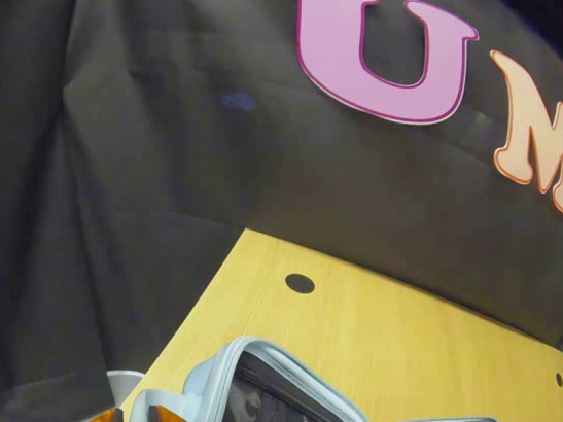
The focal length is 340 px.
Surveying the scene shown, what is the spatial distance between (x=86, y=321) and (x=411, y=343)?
2.416ft

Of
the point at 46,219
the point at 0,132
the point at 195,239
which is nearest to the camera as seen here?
the point at 0,132

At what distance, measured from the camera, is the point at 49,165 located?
513 mm

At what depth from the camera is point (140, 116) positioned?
0.610m

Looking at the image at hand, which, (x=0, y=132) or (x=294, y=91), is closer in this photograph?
(x=0, y=132)

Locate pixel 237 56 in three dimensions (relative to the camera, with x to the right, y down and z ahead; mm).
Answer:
(-47, -325, 552)

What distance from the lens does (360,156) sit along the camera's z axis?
62.5 centimetres

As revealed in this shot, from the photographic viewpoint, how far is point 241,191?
67.6 centimetres

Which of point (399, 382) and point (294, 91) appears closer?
point (399, 382)

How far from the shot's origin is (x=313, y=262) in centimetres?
67.1

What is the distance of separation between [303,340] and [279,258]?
0.224 m

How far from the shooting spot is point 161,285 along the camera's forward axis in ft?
2.634

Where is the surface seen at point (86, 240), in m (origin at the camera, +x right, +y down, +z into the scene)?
(-0.448, 0.068, 0.665)

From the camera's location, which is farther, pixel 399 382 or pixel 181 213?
pixel 181 213

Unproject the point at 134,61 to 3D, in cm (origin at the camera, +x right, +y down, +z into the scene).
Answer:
(-24.8, -35.6, 55.9)

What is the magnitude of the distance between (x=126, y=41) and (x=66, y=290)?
0.639 metres

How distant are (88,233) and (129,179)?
177mm

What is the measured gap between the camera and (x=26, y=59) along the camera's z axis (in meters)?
0.388

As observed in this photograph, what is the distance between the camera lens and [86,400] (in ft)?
2.229

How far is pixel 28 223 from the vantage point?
0.480m

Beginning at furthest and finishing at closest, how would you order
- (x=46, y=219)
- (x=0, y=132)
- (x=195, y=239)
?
1. (x=195, y=239)
2. (x=46, y=219)
3. (x=0, y=132)

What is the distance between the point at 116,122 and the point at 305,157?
389 millimetres

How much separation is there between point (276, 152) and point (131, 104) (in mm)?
309
